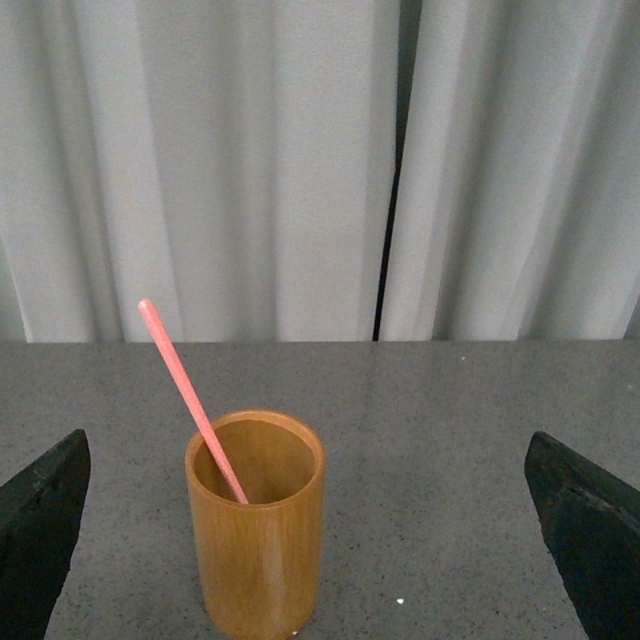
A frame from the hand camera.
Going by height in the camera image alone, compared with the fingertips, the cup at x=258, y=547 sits lower.
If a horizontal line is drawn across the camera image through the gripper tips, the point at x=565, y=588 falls below it.
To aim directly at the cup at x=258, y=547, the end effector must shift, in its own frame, down.
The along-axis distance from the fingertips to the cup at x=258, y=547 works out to 116 millimeters.
